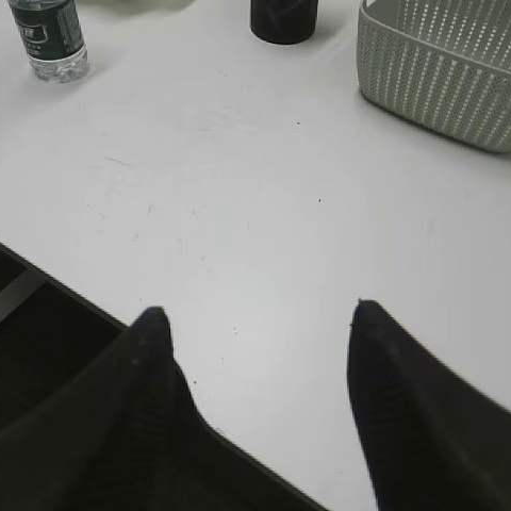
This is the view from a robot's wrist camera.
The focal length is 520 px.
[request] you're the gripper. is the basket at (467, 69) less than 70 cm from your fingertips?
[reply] Yes
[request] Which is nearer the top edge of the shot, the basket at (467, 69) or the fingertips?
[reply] The basket at (467, 69)
